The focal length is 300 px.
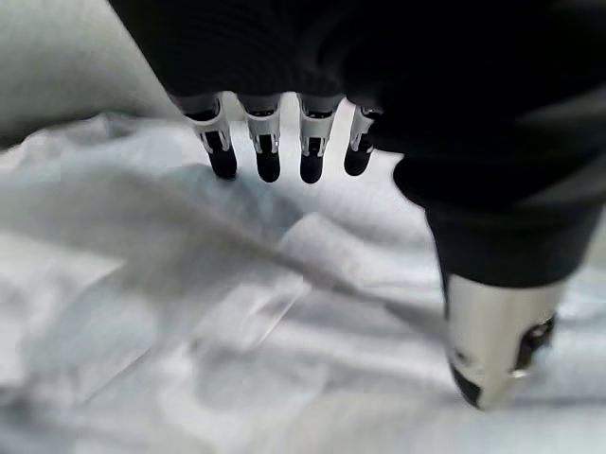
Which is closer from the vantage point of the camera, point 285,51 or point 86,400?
point 285,51

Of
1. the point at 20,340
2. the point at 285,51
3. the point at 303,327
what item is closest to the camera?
the point at 285,51

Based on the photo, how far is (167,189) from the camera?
0.19 m

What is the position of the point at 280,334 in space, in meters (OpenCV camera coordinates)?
(-0.020, 0.065, 0.211)

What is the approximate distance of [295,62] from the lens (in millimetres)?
64

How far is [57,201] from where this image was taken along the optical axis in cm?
17.5

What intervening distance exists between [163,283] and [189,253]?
0.077ft

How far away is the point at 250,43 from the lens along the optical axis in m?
0.06

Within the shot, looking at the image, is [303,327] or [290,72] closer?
[290,72]

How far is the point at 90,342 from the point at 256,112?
0.15 metres

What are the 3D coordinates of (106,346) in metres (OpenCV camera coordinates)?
(-0.113, 0.058, 0.166)

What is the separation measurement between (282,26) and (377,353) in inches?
9.67

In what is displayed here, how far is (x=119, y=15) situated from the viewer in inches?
2.31

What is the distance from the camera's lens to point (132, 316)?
6.80 inches

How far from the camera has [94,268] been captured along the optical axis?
170 millimetres

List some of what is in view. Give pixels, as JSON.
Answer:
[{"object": "pale cloth", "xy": [189, 313]}]

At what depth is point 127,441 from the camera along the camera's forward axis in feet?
0.53

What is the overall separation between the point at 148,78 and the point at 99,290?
14.8 cm
